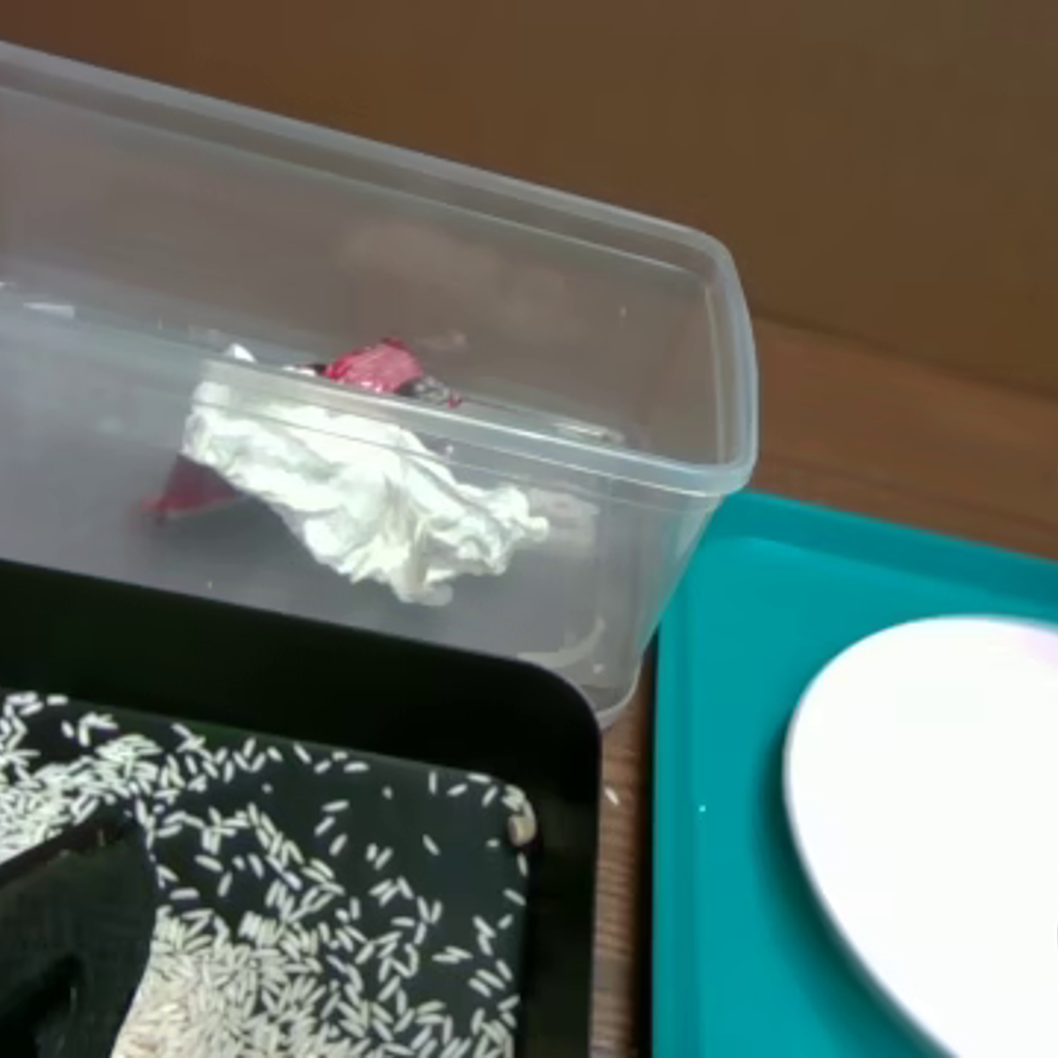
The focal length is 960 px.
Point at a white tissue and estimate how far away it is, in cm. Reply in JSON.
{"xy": [407, 527], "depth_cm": 27.3}
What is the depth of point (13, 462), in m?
0.265
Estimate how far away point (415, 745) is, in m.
0.278
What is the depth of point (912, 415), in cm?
55.5
